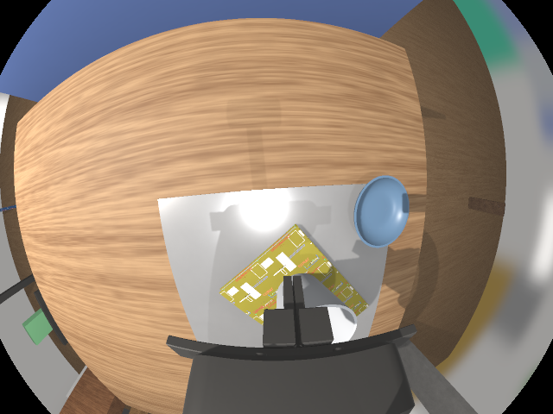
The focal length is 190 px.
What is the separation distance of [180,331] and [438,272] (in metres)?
2.439

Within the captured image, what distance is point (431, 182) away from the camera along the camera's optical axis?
131.3cm

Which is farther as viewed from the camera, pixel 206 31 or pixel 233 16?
pixel 233 16

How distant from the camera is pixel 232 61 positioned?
0.192m

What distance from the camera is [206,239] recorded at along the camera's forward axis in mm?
223

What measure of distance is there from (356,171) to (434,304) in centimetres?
271.5

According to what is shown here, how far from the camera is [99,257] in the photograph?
20.6cm

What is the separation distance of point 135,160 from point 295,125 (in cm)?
21.1

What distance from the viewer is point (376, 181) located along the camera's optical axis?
8.83 inches

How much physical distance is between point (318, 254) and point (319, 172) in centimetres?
10.2

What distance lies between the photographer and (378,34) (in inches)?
10.27

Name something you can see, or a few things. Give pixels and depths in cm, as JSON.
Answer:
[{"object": "bowl", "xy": [381, 211], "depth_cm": 24.4}, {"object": "book", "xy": [280, 262], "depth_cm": 23.0}]

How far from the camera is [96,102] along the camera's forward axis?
0.550ft

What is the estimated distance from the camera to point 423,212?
0.263 m

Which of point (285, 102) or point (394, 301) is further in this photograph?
point (394, 301)

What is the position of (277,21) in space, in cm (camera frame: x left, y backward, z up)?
(-0.2, -18.5, 27.2)

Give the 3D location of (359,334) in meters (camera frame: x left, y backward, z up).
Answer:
(-0.160, -0.288, -0.247)
